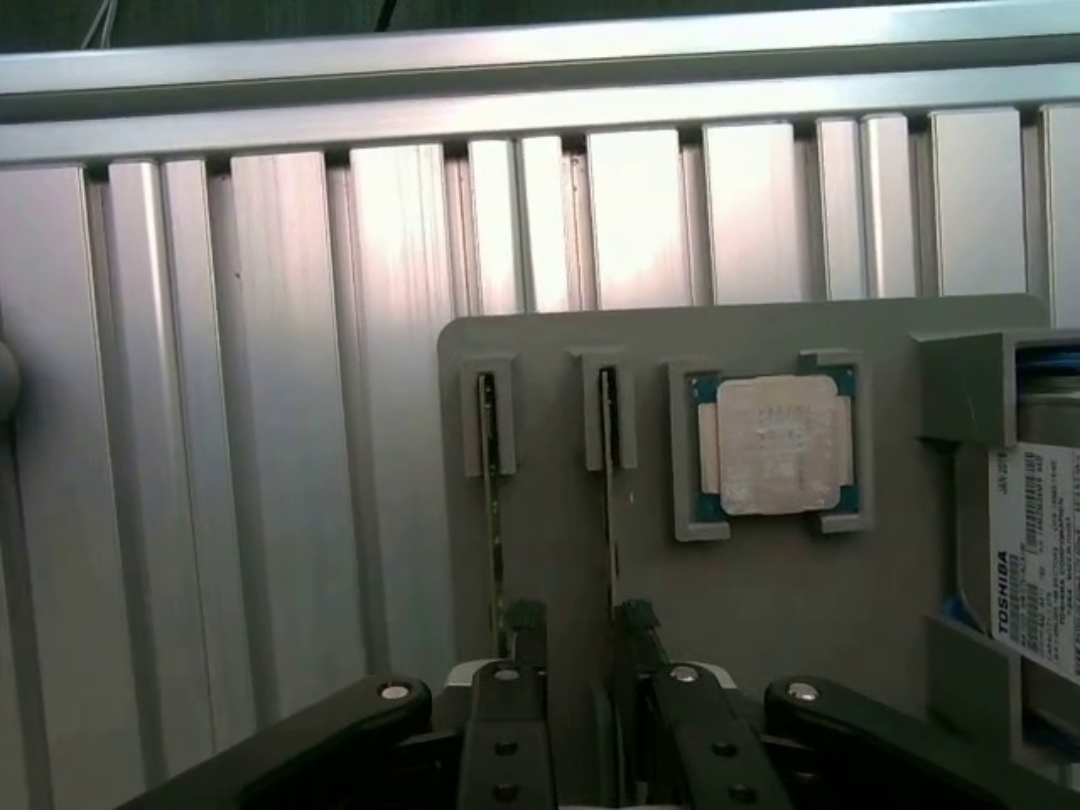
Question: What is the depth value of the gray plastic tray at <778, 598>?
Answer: 222 mm

